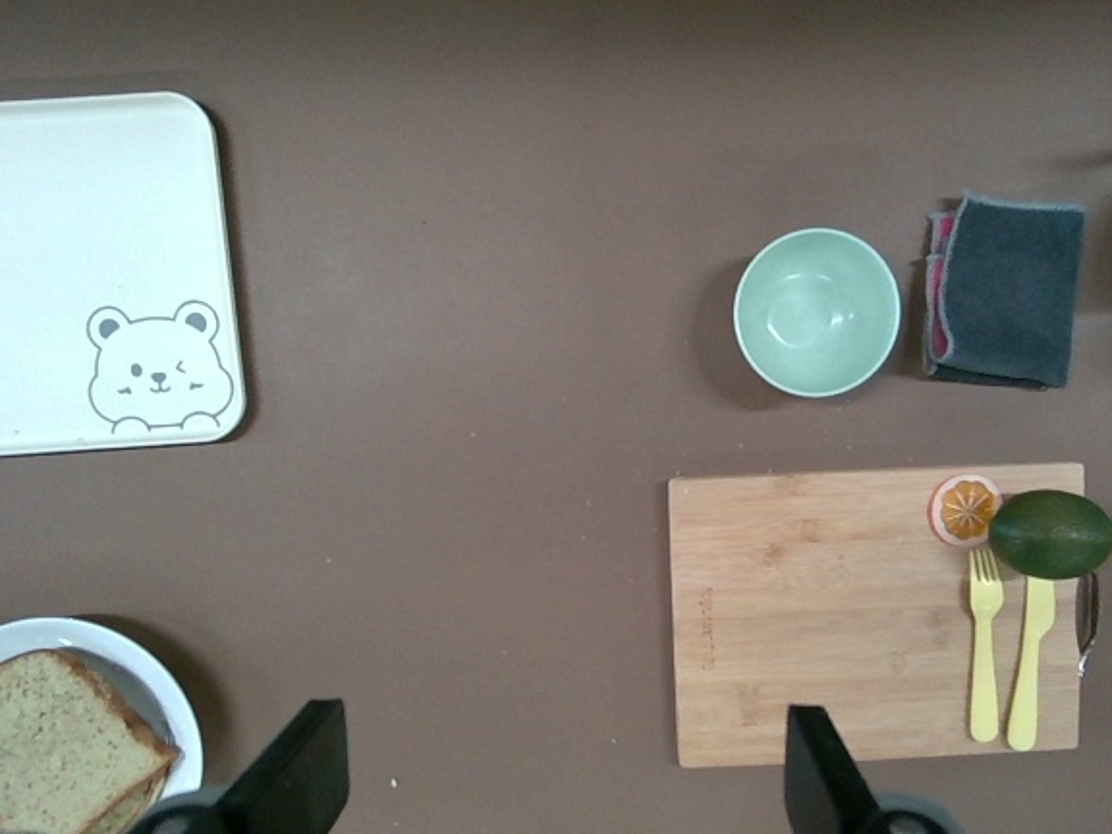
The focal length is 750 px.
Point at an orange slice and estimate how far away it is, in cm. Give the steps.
Location: (968, 497)
Edge pixels: (948, 543), (976, 475)
Span in the image = sqrt((976 - 948)^2 + (543 - 475)^2) = 74 px
Real span ≈ 5.7 cm
Distance = focal length * real span / span in the image = 750 * 5.7 / 74 = 57.8 cm
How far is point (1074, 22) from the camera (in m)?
0.56
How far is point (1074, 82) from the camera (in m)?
0.57
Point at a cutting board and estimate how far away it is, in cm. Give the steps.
Location: (817, 583)
Edge pixels: (874, 472), (886, 757)
Span in the image = sqrt((886 - 874)^2 + (757 - 472)^2) = 285 px
Real span ≈ 23.6 cm
Distance = focal length * real span / span in the image = 750 * 23.6 / 285 = 62.1 cm
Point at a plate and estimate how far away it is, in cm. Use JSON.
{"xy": [122, 661], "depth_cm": 58.5}
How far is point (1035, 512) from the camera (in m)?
0.54
